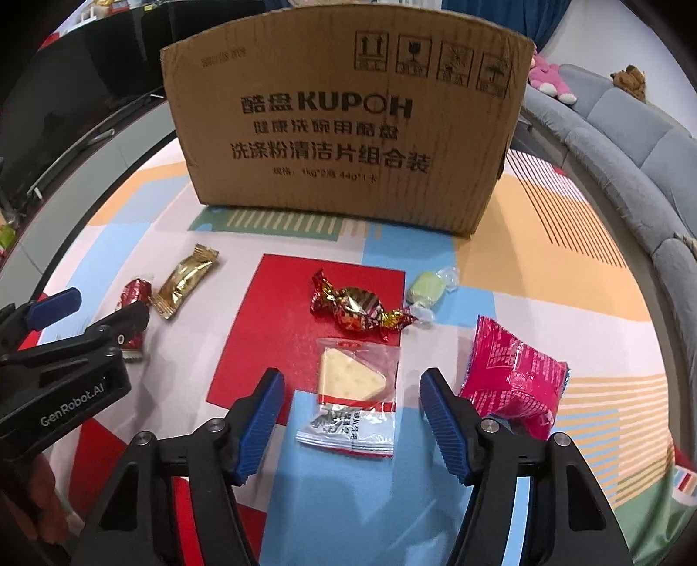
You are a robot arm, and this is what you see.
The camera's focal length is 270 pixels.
Seen from the camera, point (311, 79) lies at a depth of 109 mm.
The picture puts point (483, 354) at a depth of 120 mm.
The depth of point (559, 207) is 235 mm.
The camera sees point (446, 114) at a depth of 113 mm.
Of point (408, 144) and point (257, 501), the one nearer the lens is point (257, 501).
The camera sees point (411, 283) at a depth of 165 mm.
Straight-line distance, point (446, 114) to point (411, 283): 105 mm.
The Euclidean distance from point (257, 501) to point (311, 79) measures 217 mm.
